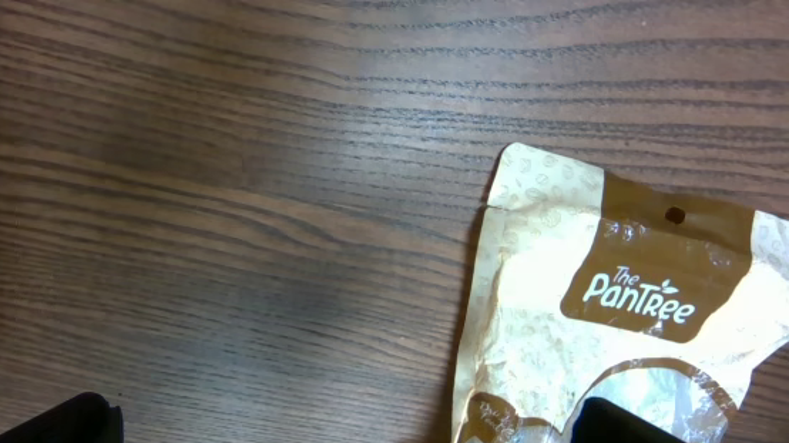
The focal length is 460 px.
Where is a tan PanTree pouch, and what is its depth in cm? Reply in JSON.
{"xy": [628, 311], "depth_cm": 19.6}
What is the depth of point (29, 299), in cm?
19.7
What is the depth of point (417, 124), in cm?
18.4
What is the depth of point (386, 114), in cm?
18.3
